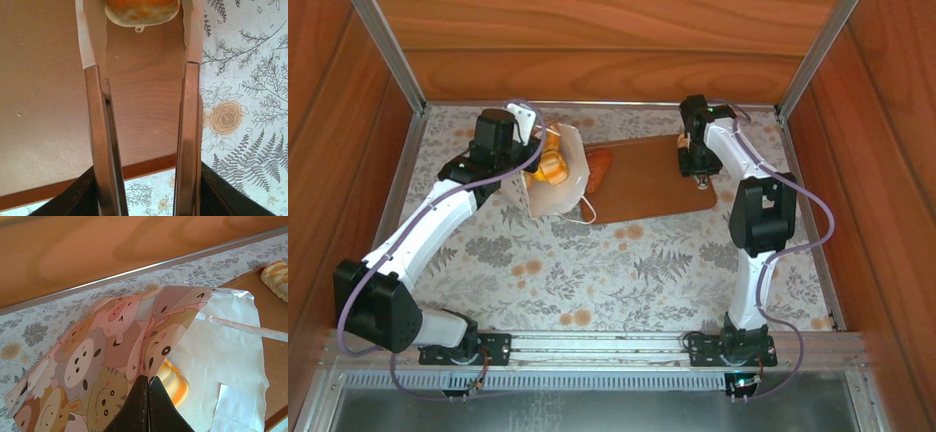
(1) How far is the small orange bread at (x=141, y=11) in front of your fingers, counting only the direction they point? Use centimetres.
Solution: 6.1
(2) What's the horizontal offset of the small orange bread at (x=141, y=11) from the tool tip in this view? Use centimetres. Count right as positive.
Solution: -0.4
